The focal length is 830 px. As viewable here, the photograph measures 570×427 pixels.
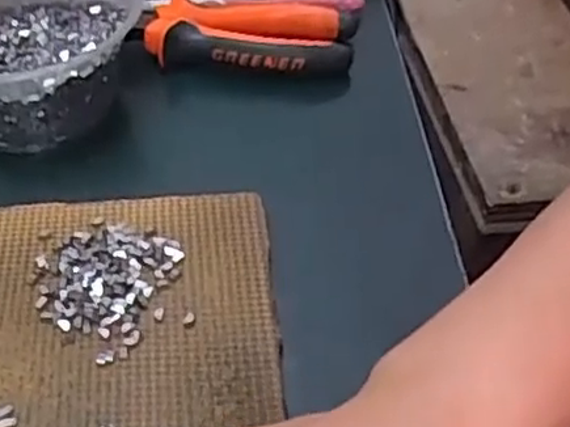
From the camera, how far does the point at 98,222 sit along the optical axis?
1.288ft

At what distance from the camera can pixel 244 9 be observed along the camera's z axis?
0.53 metres

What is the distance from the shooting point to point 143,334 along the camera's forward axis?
13.57 inches

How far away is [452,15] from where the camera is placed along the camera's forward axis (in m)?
0.60

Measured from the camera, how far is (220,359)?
338 millimetres

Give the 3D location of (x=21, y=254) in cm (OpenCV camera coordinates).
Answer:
(-12.4, 1.9, 37.8)

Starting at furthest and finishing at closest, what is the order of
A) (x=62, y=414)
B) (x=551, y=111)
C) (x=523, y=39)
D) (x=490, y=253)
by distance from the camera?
(x=523, y=39) > (x=551, y=111) > (x=490, y=253) > (x=62, y=414)

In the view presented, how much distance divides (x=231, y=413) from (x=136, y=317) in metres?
0.06

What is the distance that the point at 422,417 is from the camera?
0.23 meters

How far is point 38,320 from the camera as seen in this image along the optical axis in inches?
13.74

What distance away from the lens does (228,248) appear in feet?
1.26

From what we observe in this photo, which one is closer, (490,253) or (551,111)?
(490,253)

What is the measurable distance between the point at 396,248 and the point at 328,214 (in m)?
0.04

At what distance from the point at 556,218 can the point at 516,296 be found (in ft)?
0.18

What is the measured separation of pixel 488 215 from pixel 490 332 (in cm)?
21.5

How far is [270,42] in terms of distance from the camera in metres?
0.50

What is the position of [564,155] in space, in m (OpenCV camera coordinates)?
(0.150, -0.030, 0.489)

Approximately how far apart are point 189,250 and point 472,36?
288mm

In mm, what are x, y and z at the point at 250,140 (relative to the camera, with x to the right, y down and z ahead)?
(-21, -43, 501)

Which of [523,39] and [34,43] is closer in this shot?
[34,43]

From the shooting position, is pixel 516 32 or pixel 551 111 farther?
pixel 516 32

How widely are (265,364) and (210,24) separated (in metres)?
0.25

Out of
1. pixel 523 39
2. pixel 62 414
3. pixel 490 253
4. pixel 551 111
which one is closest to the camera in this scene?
pixel 62 414
